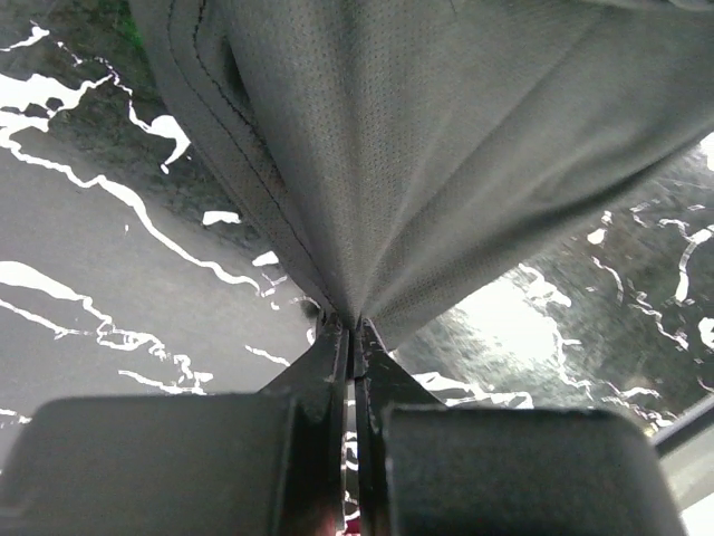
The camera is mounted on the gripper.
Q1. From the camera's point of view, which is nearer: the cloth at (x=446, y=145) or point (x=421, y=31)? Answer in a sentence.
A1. Point (x=421, y=31) is in front.

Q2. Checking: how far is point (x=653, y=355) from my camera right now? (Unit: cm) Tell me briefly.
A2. About 24.5 cm from the camera.

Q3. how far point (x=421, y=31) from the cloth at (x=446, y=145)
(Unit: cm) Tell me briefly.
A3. Close to 3.7 cm.

